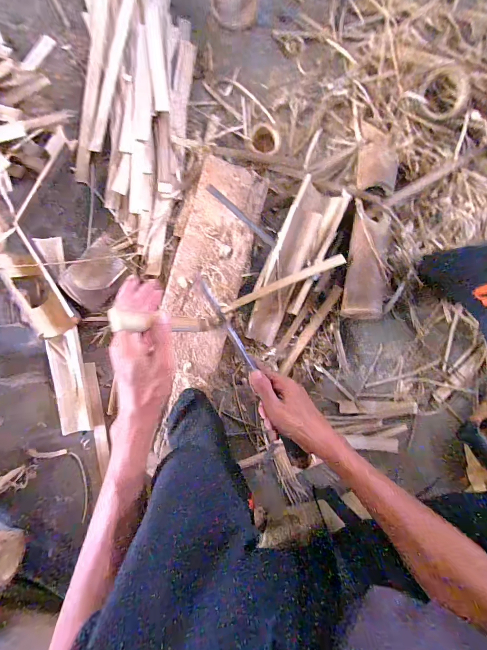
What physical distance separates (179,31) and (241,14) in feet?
0.396

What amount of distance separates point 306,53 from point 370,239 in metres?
0.386

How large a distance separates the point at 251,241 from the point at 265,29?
41.4 cm

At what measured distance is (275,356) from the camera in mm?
581

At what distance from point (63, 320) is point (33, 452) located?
0.763 ft

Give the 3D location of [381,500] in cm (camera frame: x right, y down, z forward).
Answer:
(16.1, 20.6, 37.4)

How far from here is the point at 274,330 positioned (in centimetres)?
57.5

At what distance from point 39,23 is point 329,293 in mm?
720

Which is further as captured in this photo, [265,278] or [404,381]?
[404,381]

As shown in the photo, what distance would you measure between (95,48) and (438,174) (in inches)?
26.04

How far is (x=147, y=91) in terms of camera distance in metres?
0.559

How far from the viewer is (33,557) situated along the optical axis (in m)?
0.540

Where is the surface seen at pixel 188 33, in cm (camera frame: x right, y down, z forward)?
(-10.2, -53.8, 59.0)

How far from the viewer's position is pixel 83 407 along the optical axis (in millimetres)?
564

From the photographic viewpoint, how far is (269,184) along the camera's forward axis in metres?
0.594

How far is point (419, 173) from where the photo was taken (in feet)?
1.951

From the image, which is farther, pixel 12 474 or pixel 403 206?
pixel 403 206

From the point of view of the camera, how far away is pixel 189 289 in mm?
541

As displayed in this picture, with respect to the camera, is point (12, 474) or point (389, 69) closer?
point (12, 474)

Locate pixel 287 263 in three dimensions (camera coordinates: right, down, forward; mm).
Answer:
(76, -106, 553)

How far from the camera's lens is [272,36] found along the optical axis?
604mm
